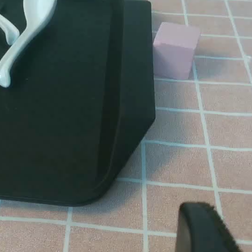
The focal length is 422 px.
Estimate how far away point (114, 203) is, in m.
0.287
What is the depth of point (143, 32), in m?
0.382
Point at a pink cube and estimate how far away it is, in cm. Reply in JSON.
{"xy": [175, 51], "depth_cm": 36.8}
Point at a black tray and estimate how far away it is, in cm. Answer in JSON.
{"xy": [38, 144], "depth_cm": 32.6}
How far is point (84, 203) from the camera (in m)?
0.274
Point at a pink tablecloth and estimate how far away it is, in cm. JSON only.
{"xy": [226, 144], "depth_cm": 32.5}
